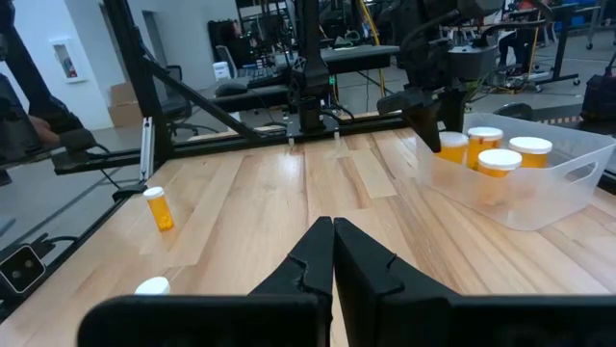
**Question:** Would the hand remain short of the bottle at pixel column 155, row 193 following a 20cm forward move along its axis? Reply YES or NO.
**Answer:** YES

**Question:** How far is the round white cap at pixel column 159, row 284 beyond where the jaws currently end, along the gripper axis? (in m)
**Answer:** Along where the gripper points, the separation between its tips and the round white cap at pixel column 159, row 284 is 0.118m.

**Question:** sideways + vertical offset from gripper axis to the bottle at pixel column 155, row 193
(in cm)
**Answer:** To center the bottle at pixel column 155, row 193 on the tool axis, the gripper moves 22.1cm to the left and 12.2cm down.

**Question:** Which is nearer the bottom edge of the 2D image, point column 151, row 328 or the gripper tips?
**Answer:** Point column 151, row 328 is closer to the bottom edge than the gripper tips.

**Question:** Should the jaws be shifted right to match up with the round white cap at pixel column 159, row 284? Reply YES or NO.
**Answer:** NO

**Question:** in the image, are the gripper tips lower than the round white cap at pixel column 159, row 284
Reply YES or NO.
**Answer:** NO.

